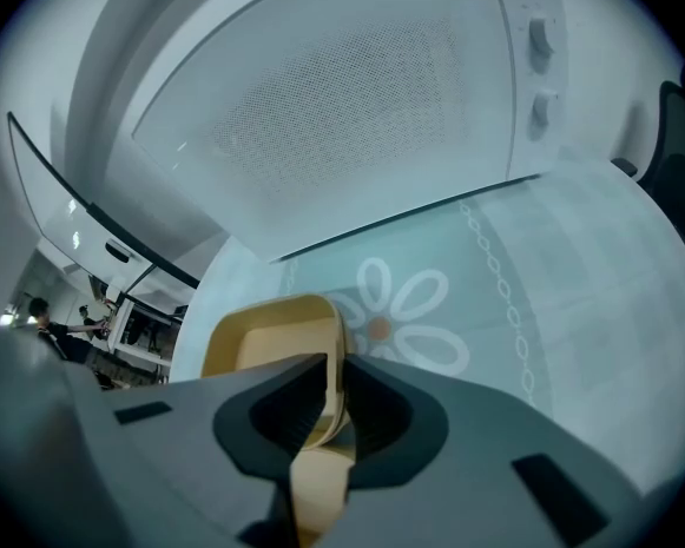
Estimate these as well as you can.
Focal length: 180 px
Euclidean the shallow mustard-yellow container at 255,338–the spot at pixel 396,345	15.9 centimetres
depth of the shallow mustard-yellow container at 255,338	19.3 centimetres
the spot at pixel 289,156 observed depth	14.0 centimetres
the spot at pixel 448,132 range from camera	12.4 centimetres
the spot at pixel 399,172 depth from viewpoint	16.1 centimetres
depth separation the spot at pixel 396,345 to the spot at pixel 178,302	157.2 centimetres
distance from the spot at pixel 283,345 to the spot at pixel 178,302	252.7 centimetres
